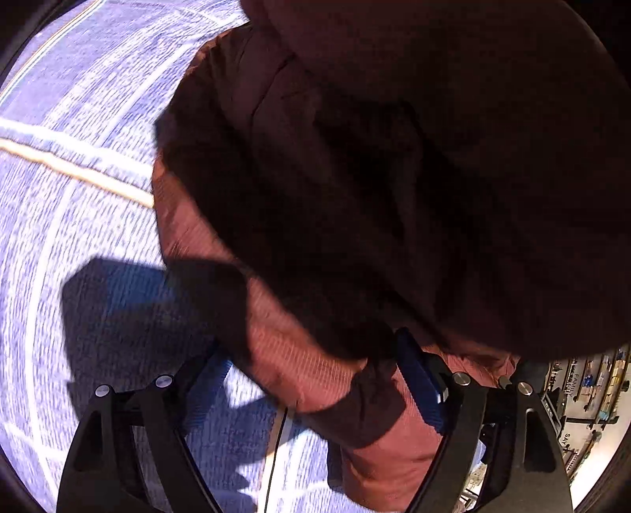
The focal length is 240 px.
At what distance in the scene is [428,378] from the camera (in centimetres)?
7.4

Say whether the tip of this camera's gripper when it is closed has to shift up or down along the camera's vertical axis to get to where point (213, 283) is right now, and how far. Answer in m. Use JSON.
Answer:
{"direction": "up", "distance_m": 0.027}

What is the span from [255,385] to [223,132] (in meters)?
0.14

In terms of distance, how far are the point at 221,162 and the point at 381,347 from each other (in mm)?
118

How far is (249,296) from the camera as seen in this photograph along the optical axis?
99 mm

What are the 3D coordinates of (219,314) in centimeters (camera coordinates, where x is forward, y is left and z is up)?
(9.8, 4.1, -2.1)

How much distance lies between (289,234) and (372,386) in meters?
0.08

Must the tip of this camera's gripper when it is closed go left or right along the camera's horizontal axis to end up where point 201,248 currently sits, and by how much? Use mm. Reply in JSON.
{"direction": "left", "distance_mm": 50}

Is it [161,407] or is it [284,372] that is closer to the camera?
[161,407]

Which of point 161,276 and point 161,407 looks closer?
point 161,407

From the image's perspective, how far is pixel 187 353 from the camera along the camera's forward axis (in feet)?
0.35

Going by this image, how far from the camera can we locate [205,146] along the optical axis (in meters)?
0.10

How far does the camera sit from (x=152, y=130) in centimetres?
11.0

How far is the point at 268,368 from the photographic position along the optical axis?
0.322 feet

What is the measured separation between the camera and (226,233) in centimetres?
10.1

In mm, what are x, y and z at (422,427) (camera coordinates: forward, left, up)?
(107, -62, -93)

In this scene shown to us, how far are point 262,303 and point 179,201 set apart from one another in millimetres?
63

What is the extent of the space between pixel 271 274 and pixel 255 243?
15mm

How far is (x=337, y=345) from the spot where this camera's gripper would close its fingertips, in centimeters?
2.7

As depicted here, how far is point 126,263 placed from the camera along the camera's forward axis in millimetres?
102

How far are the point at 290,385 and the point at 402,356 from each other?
5.1 cm

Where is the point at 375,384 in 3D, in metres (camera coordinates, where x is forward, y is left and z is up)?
(0.107, -0.030, -0.058)

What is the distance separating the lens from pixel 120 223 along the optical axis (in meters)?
0.10

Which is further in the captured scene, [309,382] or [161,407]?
[309,382]

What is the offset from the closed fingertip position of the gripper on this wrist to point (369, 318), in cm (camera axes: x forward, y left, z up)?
(-2.2, -2.5, 1.0)
